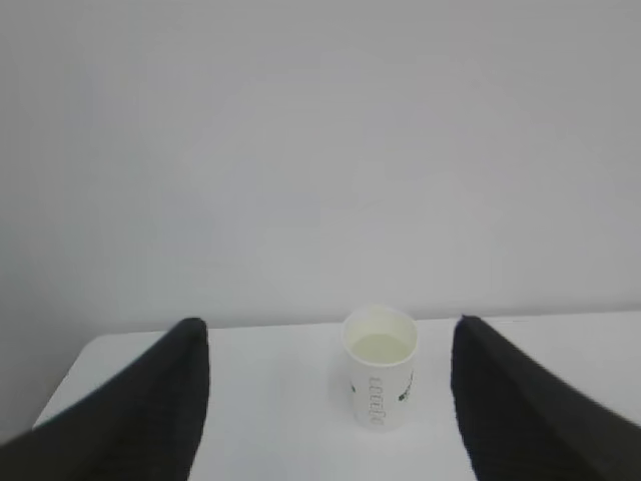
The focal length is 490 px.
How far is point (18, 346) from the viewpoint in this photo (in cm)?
70.2

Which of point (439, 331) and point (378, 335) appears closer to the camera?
point (378, 335)

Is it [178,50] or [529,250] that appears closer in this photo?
[178,50]

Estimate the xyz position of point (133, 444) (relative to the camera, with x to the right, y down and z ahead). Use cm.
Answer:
(-3.0, 3.5, 7.9)

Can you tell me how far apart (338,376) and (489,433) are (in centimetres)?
52.7

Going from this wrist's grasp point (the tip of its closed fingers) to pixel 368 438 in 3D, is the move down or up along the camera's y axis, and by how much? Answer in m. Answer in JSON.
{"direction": "down", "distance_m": 0.195}

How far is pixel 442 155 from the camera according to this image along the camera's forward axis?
566 millimetres

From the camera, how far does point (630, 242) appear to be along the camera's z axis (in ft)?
2.09

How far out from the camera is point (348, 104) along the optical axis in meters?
0.53

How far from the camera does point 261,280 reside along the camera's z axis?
67.4 cm

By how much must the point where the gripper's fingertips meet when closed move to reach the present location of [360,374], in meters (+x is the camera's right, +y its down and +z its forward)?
(0.036, 0.114, 0.360)

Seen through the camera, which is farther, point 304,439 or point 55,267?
point 55,267

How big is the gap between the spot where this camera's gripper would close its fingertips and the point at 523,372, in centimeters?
4.6

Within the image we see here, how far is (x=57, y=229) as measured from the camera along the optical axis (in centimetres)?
63.0

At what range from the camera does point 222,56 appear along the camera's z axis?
50.7 cm

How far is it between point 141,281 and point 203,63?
318 millimetres

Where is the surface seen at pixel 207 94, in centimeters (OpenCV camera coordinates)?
(-12.1, -13.8, 52.9)

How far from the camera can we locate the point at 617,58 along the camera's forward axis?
0.50 metres

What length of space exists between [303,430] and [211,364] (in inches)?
6.43

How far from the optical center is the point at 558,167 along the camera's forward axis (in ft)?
1.88

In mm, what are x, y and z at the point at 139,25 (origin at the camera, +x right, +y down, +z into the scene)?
(-179, -197, 493)

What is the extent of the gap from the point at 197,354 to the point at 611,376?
60.8 cm

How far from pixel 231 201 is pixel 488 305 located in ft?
1.26

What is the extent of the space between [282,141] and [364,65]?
0.12 meters

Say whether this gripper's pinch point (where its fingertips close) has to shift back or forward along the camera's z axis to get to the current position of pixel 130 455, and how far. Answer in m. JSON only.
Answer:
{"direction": "back", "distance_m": 0.043}
